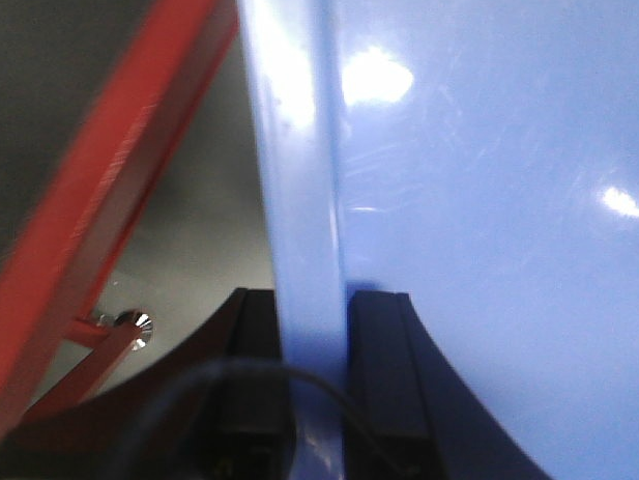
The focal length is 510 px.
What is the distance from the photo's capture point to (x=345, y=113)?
116 millimetres

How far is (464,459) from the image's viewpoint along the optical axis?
0.069 meters

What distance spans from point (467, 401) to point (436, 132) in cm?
6.3

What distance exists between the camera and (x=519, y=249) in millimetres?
136

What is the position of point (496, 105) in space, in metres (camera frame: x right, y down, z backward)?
(0.041, -0.032, -0.120)

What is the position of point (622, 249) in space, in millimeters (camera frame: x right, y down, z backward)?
(80, 2, -139)

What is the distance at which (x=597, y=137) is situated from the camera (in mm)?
126

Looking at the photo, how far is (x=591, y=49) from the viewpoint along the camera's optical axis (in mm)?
119

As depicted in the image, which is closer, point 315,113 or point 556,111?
point 315,113

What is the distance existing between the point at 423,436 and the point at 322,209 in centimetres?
3.8

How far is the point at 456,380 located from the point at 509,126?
0.212 feet

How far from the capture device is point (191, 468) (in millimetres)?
72

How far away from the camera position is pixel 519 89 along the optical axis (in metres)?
0.120

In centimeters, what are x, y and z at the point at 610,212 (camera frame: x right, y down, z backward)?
(7.5, -0.7, -13.4)

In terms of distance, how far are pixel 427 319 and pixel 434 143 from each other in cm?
5.0

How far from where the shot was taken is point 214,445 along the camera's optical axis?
0.266ft

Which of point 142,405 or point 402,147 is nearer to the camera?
point 142,405

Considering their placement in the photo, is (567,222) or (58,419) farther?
(567,222)

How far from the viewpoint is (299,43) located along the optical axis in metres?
0.076

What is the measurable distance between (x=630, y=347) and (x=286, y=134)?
0.405 feet
